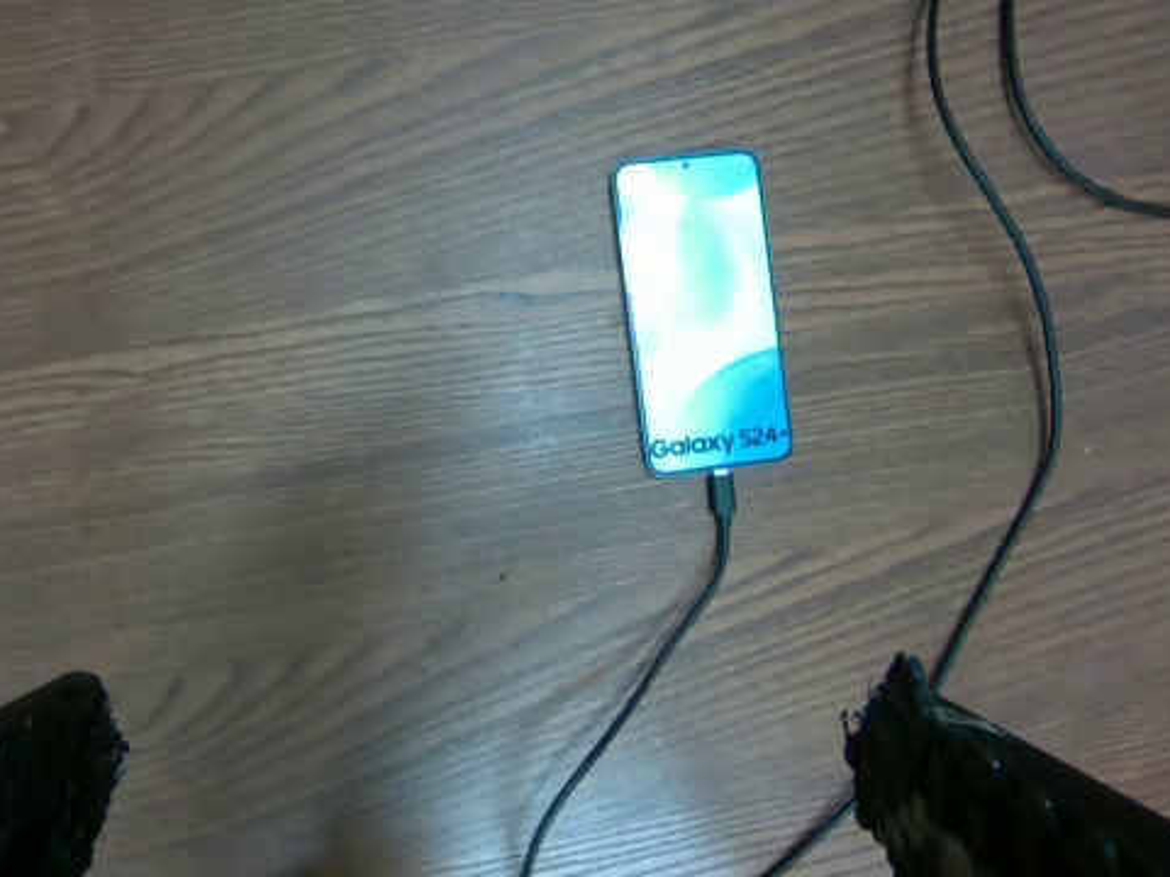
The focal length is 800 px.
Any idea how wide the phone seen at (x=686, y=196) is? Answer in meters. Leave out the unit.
0.076

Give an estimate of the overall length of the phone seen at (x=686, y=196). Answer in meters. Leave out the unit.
0.156

